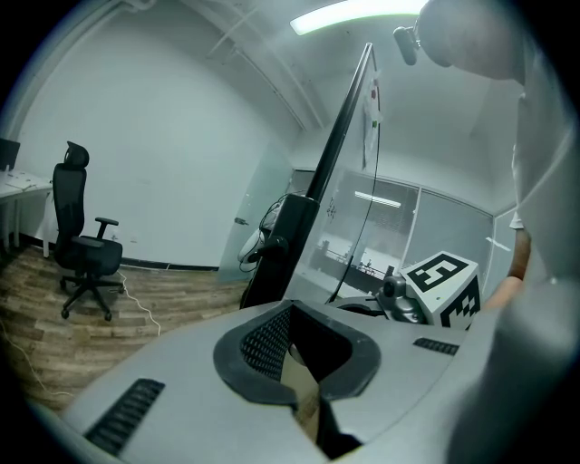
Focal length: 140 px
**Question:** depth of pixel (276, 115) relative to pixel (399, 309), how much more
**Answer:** Close to 1.9 m.

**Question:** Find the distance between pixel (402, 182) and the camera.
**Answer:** It's 1.5 m away.

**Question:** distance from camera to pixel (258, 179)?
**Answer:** Its depth is about 2.2 m.

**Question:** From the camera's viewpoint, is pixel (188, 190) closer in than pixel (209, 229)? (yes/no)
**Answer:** yes

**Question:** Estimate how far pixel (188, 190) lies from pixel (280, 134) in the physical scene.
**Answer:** My estimate is 1.9 m.

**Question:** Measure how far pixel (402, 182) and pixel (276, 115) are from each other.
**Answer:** About 2.4 m.

